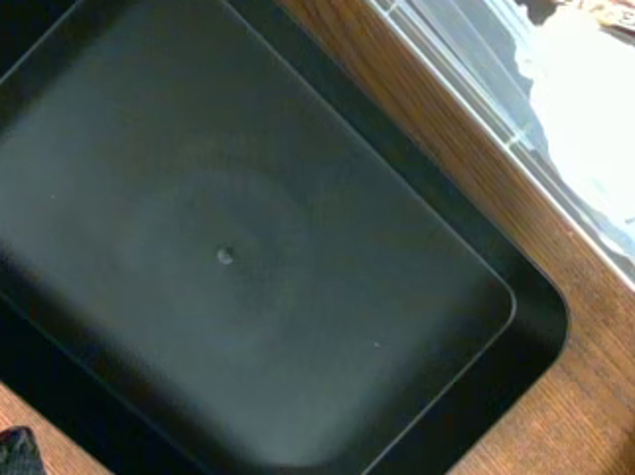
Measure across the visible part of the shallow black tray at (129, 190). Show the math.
True size ≈ 19.3 cm
Edges: (41, 411), (360, 91)
Apparent size = sqrt((360 - 41)^2 + (411 - 91)^2) = 452 px
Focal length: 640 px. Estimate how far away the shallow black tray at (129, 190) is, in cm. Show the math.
Distance = focal length * true size / apparent size = 640 * 19.3 / 452 = 27.3 cm
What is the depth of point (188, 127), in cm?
29.2
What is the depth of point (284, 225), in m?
0.302
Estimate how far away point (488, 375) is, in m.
0.313
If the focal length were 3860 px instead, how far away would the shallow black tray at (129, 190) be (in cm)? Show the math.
Distance = focal length * true size / apparent size = 3860 * 19.3 / 452 = 164.8 cm
